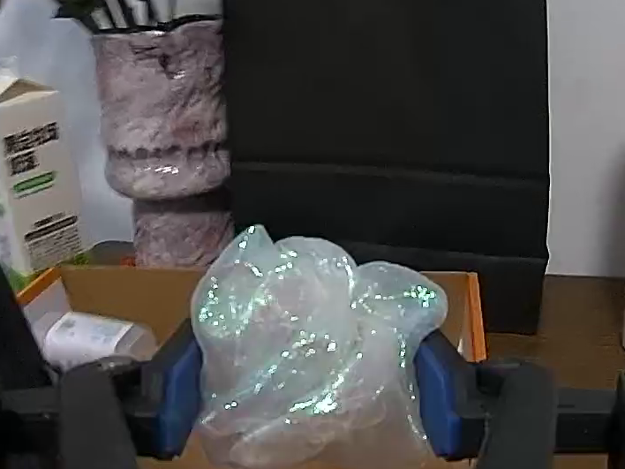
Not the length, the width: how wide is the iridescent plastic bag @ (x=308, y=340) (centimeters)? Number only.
4.2
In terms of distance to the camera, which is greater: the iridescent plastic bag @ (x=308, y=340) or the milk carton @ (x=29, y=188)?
milk carton
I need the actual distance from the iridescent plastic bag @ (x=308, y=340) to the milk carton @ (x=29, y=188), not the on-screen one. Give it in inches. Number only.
18.5
